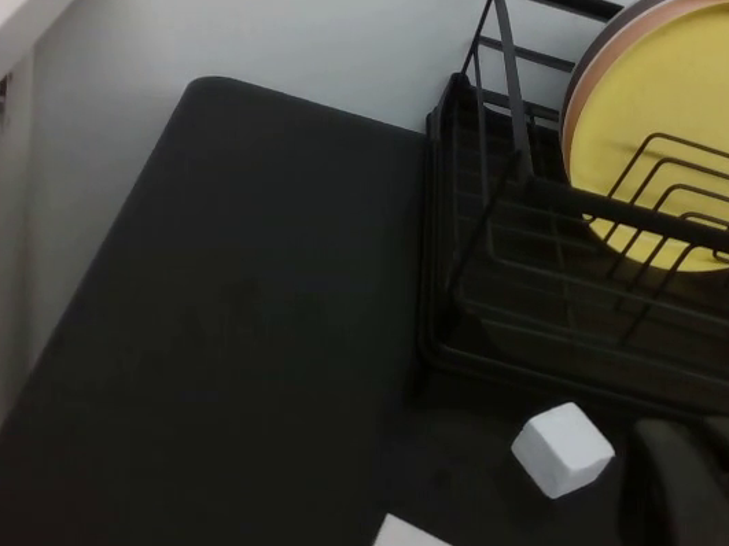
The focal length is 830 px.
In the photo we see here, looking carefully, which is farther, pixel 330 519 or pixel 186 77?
pixel 186 77

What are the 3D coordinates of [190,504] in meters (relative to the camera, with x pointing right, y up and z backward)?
(-0.078, -0.104, -0.375)

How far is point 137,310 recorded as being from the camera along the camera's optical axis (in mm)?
459

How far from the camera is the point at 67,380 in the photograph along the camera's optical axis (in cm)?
41.0

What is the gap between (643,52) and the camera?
0.550m

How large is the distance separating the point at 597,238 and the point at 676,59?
0.445 ft

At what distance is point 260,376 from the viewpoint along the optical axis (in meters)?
0.446

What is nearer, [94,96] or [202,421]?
[202,421]

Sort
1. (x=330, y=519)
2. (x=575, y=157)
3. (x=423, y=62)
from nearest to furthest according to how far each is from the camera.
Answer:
1. (x=330, y=519)
2. (x=575, y=157)
3. (x=423, y=62)

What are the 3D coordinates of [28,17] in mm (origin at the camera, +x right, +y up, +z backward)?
(-208, 158, -517)

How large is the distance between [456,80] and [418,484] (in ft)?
1.312

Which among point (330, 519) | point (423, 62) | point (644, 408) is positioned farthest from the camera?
point (423, 62)

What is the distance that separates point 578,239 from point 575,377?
158mm

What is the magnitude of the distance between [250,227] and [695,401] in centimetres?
29.6

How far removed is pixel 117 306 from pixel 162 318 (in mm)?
25

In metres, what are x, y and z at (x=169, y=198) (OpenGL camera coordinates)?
(-0.128, 0.049, -0.548)

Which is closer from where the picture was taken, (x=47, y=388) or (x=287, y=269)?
(x=47, y=388)

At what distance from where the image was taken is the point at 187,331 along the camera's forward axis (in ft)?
1.501

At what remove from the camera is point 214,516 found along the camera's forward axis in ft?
1.227

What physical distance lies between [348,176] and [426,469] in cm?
27.1

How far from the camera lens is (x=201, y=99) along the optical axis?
659 millimetres

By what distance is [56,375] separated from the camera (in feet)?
1.346

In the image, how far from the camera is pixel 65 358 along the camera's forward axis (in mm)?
420
